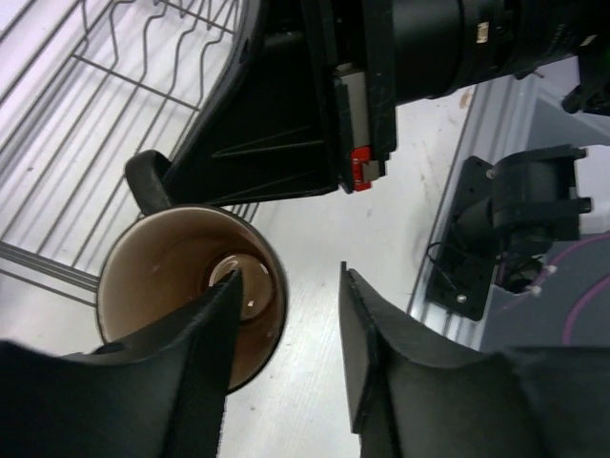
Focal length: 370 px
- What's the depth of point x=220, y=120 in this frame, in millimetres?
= 144
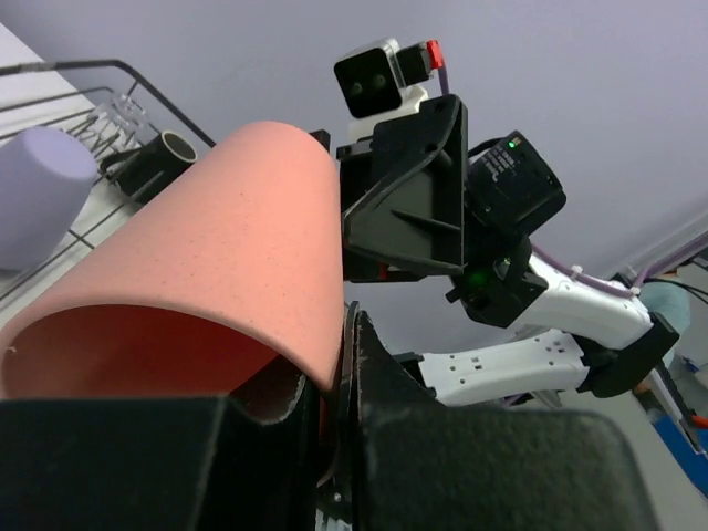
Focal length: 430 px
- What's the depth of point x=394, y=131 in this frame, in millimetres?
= 261
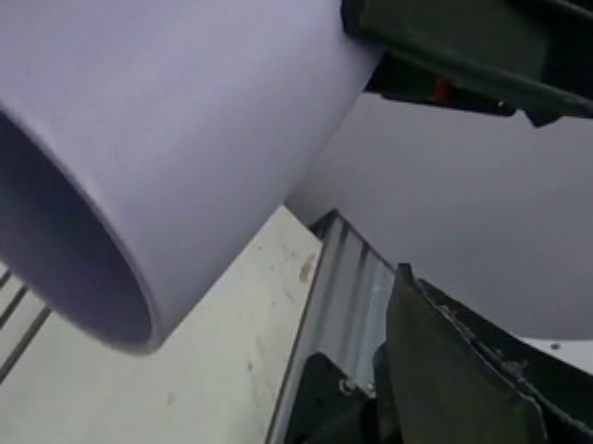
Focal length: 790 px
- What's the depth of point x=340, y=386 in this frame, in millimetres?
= 636
